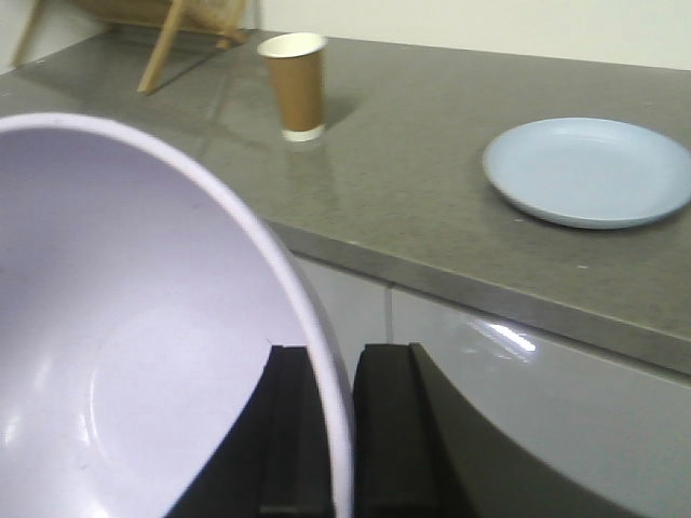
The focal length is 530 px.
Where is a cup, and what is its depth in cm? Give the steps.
Position in the image: (300, 103)
Edges: (291, 33), (291, 140)
Size in the image = 140 - 33 = 107 px
Real size: about 15.2 cm
Distance = focal length * real size / size in the image = 530 * 15.2 / 107 = 75.3 cm
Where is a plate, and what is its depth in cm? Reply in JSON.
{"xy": [584, 173], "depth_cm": 62.9}
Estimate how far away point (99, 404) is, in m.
0.162
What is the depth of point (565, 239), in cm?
55.6
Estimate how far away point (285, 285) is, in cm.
9.8
